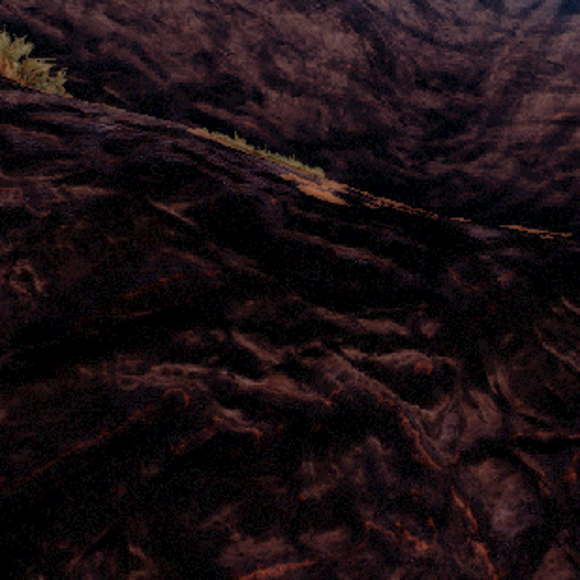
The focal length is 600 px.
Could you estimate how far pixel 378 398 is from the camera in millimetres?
3202

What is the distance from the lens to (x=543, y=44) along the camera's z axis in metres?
9.04

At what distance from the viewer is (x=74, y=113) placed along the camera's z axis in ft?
15.5

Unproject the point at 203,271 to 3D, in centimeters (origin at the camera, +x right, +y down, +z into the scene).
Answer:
(-47, -13, 365)

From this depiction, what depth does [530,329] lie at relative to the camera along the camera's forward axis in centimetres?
374

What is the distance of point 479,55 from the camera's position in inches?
363

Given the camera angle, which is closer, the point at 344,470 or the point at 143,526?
the point at 143,526

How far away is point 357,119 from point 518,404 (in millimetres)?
5629

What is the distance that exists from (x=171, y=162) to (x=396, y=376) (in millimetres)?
2247

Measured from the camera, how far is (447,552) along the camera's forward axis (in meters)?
2.64

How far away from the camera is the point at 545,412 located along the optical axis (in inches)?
128

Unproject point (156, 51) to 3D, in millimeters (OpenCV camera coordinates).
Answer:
(-1615, -2997, 7572)

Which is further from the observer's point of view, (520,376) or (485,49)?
(485,49)

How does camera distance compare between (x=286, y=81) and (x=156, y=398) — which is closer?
(x=156, y=398)

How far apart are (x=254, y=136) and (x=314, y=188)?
2488 mm

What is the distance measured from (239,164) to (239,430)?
2.51 meters

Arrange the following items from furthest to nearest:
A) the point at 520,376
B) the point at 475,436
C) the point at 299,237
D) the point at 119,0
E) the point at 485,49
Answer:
the point at 485,49, the point at 119,0, the point at 299,237, the point at 520,376, the point at 475,436

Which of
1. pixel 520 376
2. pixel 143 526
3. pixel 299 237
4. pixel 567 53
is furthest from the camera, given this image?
pixel 567 53

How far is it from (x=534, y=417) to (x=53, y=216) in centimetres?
295

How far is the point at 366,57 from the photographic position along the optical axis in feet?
28.4

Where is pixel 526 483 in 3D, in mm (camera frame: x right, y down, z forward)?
(1170, 938, 2922)

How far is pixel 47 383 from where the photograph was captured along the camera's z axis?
295 centimetres

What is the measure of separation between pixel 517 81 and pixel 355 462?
7726mm
